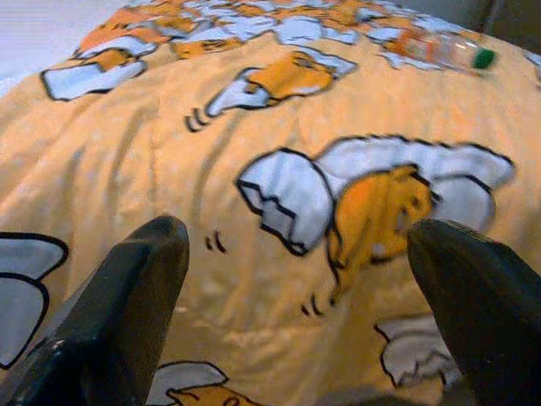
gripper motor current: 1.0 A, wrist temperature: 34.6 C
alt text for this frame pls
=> A wrist camera view of an orange bedspread with a cartoon print, with a bottle lying near the far edge.
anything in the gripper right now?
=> No, there's nothing between the two fingers.
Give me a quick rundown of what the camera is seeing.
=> Two dark gripper fingers are in the foreground over an orange fabric cover printed with cartoon characters and white shapes outlined in black. A clear bottle with a green cap and an orange-red label lies on its side toward the upper right. The image is a little blurry.
Tell me how far into the scene the plastic bottle at [446, 50] sits, measured from the camera. I need it in centimetres.
=> 57.6 cm
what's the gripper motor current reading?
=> The gripper motor current is 1.0 A.
